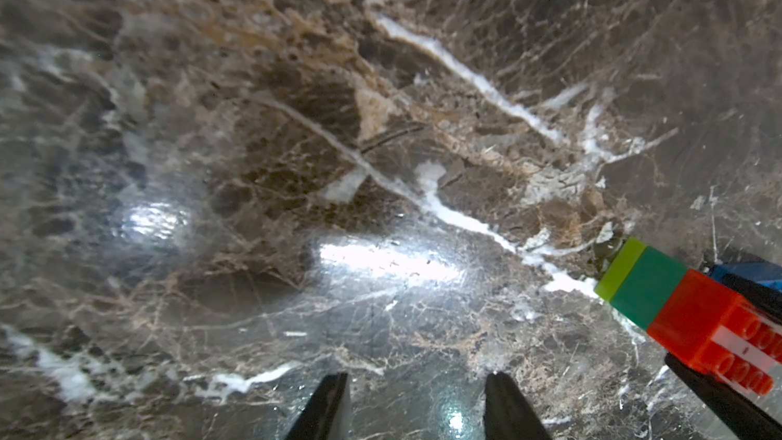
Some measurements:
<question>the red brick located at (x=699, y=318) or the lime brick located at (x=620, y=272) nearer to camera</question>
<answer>The red brick, it seems.</answer>
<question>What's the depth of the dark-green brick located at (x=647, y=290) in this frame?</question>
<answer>15.7 centimeters from the camera.</answer>
